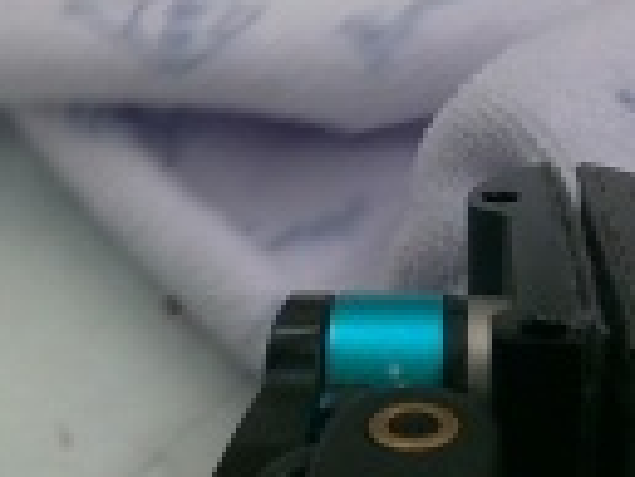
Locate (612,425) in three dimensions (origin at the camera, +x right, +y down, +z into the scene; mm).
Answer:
(23, 15, 82)

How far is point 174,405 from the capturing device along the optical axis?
6.58 inches

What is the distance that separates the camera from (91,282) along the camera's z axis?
0.180 metres

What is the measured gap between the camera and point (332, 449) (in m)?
0.071

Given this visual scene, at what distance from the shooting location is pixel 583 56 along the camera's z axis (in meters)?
0.134

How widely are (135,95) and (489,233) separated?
0.104 m

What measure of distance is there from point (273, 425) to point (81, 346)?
97 mm

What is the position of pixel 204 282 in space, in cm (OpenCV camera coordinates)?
(-1.7, 0.7, 17.1)

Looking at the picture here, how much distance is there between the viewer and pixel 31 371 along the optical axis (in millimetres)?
171

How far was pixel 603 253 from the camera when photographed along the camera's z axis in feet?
0.292

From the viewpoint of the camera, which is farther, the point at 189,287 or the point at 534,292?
the point at 189,287

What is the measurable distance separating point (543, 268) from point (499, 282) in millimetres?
11

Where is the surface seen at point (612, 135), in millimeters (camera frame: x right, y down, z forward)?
(36, -12, 125)

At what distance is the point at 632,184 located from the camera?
100 millimetres

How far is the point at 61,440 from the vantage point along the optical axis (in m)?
0.164

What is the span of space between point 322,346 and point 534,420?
0.018 metres

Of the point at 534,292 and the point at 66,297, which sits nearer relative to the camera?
the point at 534,292

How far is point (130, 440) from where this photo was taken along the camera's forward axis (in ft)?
0.537

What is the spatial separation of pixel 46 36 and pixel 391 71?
59 mm
